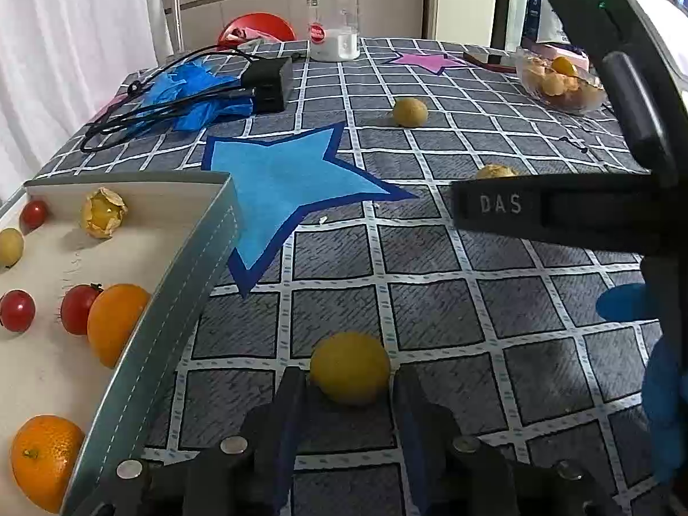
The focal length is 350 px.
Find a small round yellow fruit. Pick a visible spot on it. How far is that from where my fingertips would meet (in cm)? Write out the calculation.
Where the fingertips would meet: pixel (347, 382), depth ≈ 13.1 cm
Small round yellow fruit: pixel (350, 368), depth ≈ 11.0 cm
Forward = object depth - fingertip depth = 11.0 - 13.1 = -2.1 cm
Right of the fingertips ≈ 0.1 cm
Down from the fingertips ≈ -1.0 cm
Total distance = √(forward² + right² + down²) = √((-2.1)² + 0.1² + (-1.0)²) = 2.3 cm
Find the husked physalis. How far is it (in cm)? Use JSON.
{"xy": [104, 212], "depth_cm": 16.8}
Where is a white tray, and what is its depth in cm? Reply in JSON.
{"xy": [167, 272], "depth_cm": 12.0}
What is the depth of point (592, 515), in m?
0.047
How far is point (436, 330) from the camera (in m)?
0.142
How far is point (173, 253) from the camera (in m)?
0.168
